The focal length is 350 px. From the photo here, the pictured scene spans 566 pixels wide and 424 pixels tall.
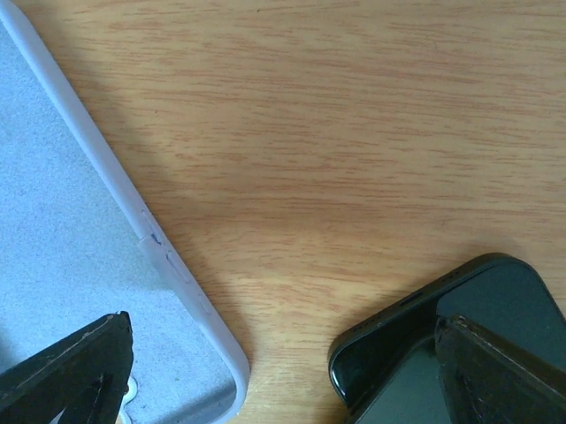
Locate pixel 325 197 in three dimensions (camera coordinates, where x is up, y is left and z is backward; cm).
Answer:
(0.4, -1.4, -10.9)

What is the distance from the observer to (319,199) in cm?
10.9

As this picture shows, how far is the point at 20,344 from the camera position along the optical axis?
11.8cm

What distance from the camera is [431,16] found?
100 millimetres

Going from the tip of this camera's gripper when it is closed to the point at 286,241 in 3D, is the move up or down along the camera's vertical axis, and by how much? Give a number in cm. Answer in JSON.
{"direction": "up", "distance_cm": 2.4}

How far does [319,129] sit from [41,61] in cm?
8.5

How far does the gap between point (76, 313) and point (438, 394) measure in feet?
0.39

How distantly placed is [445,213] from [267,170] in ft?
0.19

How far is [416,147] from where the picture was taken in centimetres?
10.5

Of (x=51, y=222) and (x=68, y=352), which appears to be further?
(x=51, y=222)

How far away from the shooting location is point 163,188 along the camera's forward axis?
11.1 centimetres

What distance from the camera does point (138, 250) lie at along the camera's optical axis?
4.40 inches

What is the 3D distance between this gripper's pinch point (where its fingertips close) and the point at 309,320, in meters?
0.02

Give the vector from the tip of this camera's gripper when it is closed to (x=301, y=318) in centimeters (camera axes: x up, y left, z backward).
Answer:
(-0.2, -0.6, -2.0)

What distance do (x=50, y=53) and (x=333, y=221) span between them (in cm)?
10.2

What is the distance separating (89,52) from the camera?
10.6 centimetres

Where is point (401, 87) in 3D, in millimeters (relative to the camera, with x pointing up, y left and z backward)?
(36, -36, -103)

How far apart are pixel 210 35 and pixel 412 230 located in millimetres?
86

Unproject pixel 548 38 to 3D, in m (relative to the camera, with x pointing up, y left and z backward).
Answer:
(0.049, -0.077, -0.098)

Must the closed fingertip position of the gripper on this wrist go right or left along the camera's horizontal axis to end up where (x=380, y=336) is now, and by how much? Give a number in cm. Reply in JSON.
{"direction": "right", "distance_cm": 3.0}

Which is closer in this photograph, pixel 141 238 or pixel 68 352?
pixel 68 352

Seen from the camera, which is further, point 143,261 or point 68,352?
point 143,261

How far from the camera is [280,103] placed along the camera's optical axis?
10.6 cm

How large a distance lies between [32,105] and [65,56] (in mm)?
19

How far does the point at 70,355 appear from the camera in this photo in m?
0.07
